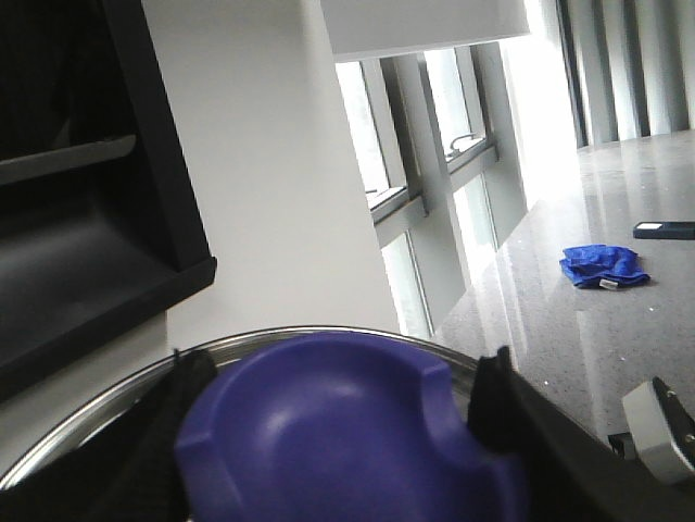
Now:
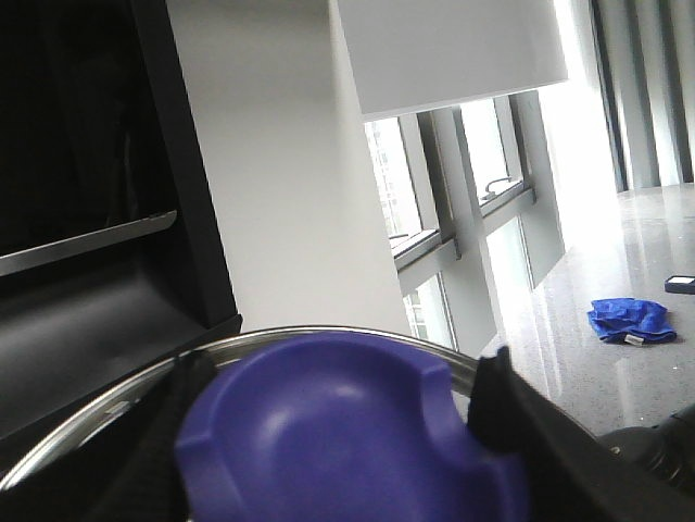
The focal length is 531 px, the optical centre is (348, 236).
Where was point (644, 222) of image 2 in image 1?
[605, 174]
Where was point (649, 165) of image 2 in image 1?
[608, 122]
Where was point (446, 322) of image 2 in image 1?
[416, 281]
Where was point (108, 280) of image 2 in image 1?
[58, 218]
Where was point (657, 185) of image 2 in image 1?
[616, 140]
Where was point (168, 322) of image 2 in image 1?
[133, 265]
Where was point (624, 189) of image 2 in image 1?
[584, 145]
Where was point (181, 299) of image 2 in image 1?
[146, 240]
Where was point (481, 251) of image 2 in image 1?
[449, 208]
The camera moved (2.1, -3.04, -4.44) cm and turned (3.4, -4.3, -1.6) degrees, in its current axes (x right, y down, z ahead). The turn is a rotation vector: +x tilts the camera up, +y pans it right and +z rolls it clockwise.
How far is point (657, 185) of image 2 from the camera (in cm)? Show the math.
Match in image 1: (616, 140)
Lens distortion: small
With the camera's turn undone = (616, 140) rotated by (-3.4, 4.3, 1.6) degrees = (668, 177)
Parallax in x = 668 - 657 = 11 px
Pixels from centre = 668 - 348 = 320 px
Depth = (focal length · move right - pixels from centre · move ahead) / parallax = (531 · 2.1 - 320 · (-4.44)) / 11 = (1115.1 - (-1420.8)) / 11 = 2535.9 / 11 = 230.5 cm
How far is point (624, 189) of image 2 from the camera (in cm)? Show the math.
Match in image 1: (584, 145)
Lens distortion: small
With the camera's turn undone = (584, 145) rotated by (-3.4, 4.3, 1.6) degrees = (633, 182)
Parallax in x = 633 - 624 = 9 px, too small to triangulate
Estimated depth ≈ 235.8 cm
